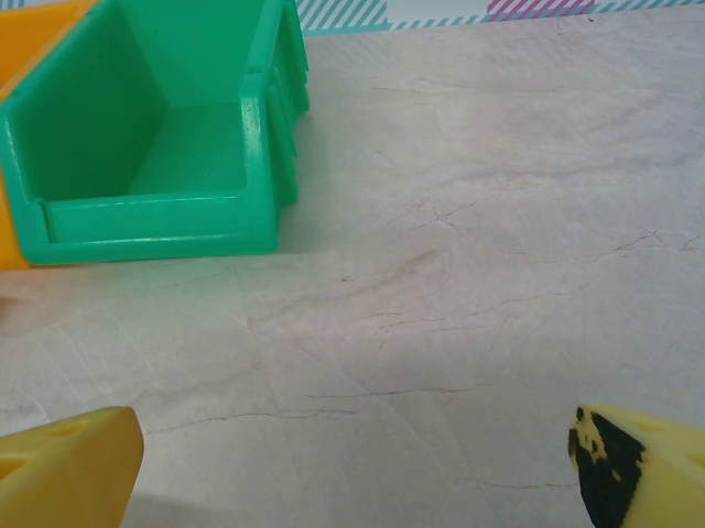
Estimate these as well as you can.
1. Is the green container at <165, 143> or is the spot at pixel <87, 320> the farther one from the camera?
The green container at <165, 143>
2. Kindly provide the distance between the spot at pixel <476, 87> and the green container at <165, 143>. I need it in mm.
~216 millimeters
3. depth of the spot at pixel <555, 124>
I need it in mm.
~259 millimeters
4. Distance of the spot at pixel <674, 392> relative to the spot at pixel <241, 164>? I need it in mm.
~243 millimeters
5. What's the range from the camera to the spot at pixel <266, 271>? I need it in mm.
~217 millimeters
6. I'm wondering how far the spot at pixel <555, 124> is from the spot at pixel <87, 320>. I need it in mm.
~282 millimeters
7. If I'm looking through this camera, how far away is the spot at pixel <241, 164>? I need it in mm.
~269 millimeters
